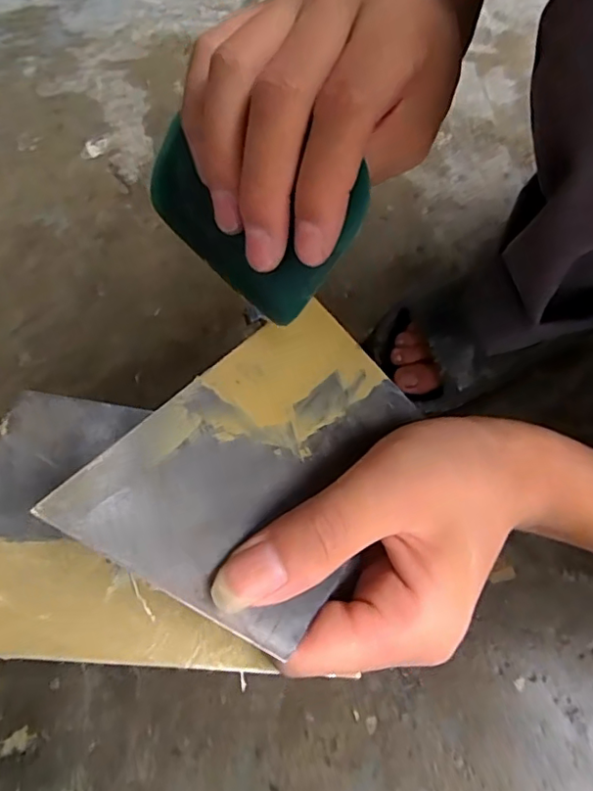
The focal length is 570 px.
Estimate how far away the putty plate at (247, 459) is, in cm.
18.4
